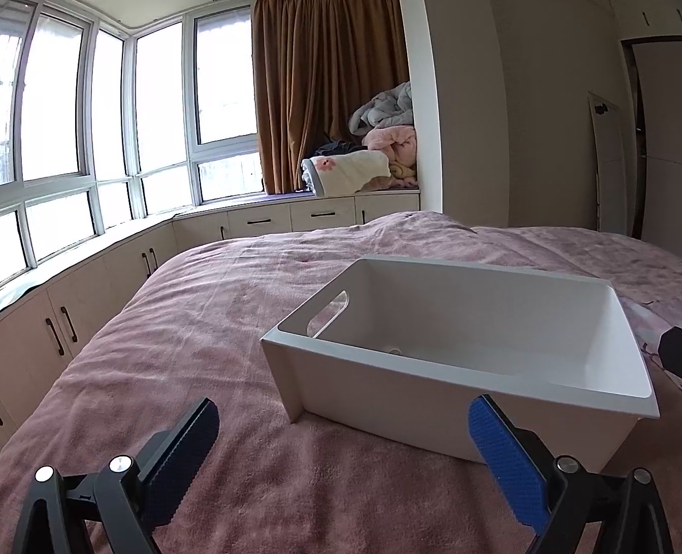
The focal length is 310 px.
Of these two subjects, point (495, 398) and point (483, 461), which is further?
point (483, 461)

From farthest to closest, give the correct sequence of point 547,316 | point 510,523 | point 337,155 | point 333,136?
point 333,136
point 337,155
point 547,316
point 510,523

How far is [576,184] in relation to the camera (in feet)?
4.859

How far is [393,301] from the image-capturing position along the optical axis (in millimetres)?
364

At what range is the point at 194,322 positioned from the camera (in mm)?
437

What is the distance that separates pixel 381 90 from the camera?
1.950 m

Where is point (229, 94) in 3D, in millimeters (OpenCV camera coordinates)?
(-822, -1398, 1959)

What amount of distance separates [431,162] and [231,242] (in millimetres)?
1109

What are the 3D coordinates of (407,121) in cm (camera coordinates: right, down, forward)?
(37.7, -91.3, 163.1)

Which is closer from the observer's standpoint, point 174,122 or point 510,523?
point 510,523

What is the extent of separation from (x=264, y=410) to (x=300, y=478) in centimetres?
8.8

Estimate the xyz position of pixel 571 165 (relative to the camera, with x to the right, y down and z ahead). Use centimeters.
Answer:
(139.5, -73.2, 144.5)

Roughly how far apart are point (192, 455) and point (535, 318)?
0.320 meters

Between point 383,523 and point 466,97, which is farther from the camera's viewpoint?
point 466,97

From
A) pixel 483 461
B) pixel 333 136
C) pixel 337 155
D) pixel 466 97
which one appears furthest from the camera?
pixel 333 136

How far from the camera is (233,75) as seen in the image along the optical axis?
1905 mm

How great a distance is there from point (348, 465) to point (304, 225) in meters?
1.577

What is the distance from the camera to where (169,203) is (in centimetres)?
219.6

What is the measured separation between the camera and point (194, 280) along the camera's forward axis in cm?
59.8

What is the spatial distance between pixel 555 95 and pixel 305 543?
217.1 cm

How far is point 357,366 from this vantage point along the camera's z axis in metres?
0.201

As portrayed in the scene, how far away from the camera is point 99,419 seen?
0.240 meters

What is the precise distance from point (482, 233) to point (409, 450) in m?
0.746
